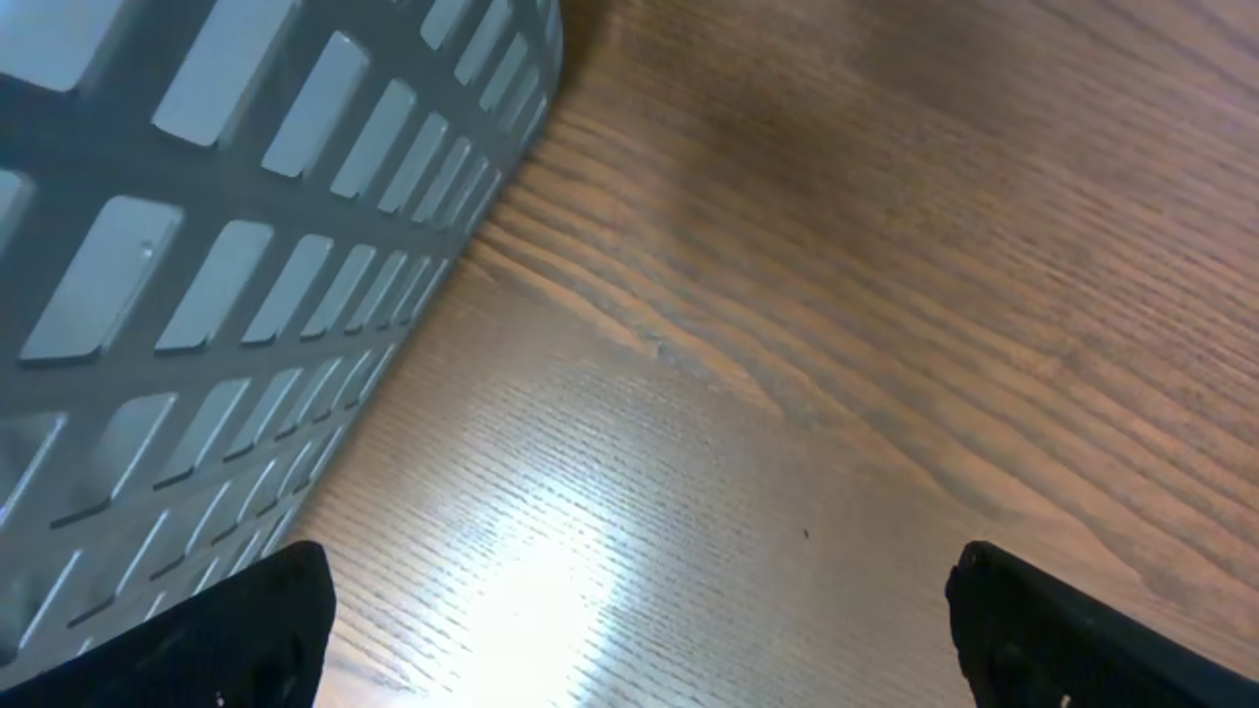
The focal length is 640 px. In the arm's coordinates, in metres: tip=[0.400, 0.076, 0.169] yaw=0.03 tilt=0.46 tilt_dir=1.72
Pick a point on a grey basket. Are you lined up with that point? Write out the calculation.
Grey basket: at (264, 146)
Where the gripper would land: (656, 433)
Offset right in the picture ≈ -0.061 m
Offset up in the picture ≈ 0.068 m
Picture right, in the arm's axes = (cos(yaw), sin(yaw)) = (cos(0.03), sin(0.03)) = (1.000, 0.030)
Picture up, in the arm's axes = (-sin(yaw), cos(yaw)) = (-0.030, 1.000)
Move = offset right * picture right + offset up * picture up = -0.061 * (1.000, 0.030) + 0.068 * (-0.030, 1.000) = (-0.063, 0.066) m
Goal = tip + move = (0.400, 0.076) + (-0.063, 0.066) = (0.337, 0.142) m
Distance to move = sqrt((-0.063)^2 + 0.066^2) = 0.091 m
Lined up (within 0.02 m)? 0.091 >= 0.02, so no
